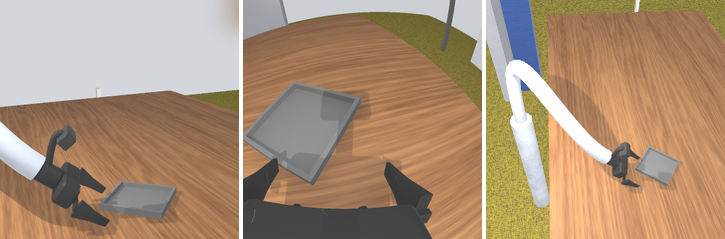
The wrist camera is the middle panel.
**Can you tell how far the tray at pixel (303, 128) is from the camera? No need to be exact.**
~186mm

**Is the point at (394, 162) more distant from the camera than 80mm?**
Yes

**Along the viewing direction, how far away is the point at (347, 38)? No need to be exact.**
~400mm

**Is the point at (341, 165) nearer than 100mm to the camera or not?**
No

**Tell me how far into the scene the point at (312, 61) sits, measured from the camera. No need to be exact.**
~307mm

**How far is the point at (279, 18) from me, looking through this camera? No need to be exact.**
~941mm

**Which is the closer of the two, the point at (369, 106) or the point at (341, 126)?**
The point at (341, 126)

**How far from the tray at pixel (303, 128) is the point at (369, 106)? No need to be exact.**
~98mm

